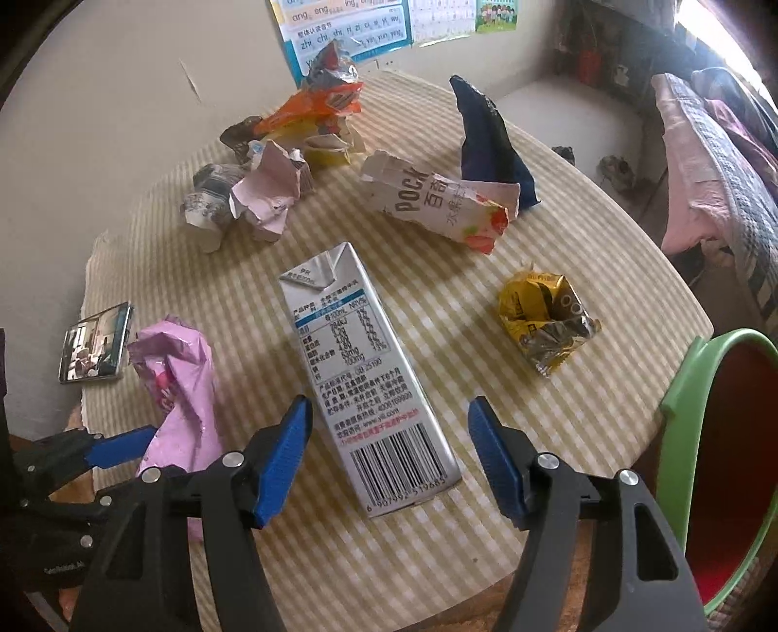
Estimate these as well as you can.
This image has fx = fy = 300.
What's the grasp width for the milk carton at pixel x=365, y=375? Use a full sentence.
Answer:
The milk carton at pixel x=365, y=375 is approximately 3.9 centimeters in width.
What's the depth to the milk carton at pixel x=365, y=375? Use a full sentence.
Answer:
In camera coordinates, the milk carton at pixel x=365, y=375 has a depth of 11.4 centimeters.
